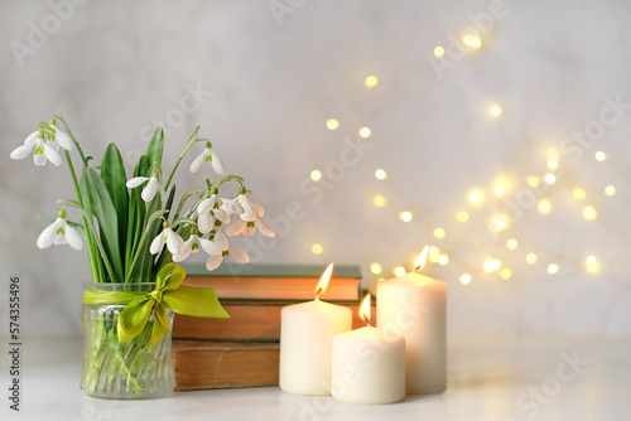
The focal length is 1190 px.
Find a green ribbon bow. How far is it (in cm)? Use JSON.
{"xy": [159, 304], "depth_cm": 94.0}
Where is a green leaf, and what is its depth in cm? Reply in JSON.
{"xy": [135, 219], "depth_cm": 96.6}
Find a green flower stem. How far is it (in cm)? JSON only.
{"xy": [88, 233], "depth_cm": 95.9}
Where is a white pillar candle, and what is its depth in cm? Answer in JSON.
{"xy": [418, 327], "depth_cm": 98.3}
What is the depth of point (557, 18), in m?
1.199
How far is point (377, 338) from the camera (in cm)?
93.7
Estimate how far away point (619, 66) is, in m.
1.201
